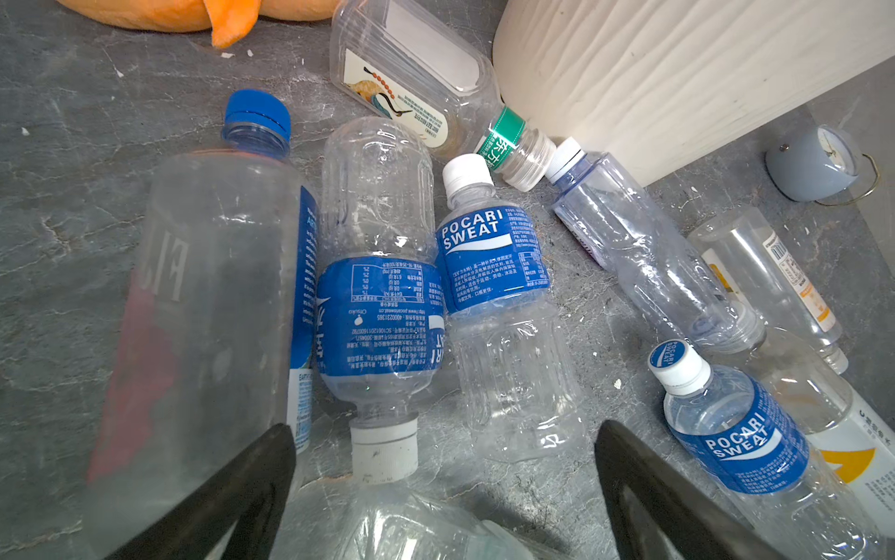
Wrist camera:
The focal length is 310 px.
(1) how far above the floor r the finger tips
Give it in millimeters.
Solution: Around 99 millimetres
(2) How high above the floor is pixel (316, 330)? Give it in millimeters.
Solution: Around 47 millimetres
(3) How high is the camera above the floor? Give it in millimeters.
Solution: Around 198 millimetres
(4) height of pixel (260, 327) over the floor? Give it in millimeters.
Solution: Around 61 millimetres
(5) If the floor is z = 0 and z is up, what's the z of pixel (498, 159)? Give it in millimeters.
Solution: Around 32 millimetres
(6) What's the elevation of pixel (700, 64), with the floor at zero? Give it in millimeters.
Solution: Around 118 millimetres
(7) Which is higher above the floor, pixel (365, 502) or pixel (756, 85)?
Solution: Pixel (756, 85)
